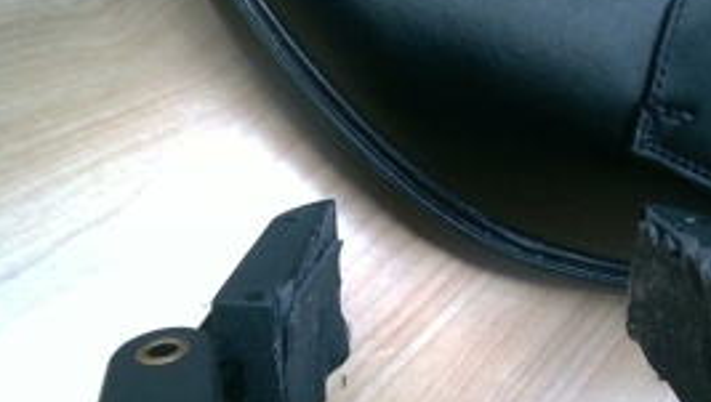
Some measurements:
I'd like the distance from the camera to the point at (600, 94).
13.1 centimetres
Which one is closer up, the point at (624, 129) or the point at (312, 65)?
the point at (624, 129)
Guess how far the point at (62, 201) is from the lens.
14.7 centimetres
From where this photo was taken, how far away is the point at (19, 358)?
13.2 centimetres
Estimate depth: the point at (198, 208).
15.4 centimetres
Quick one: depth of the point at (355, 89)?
14.9 centimetres
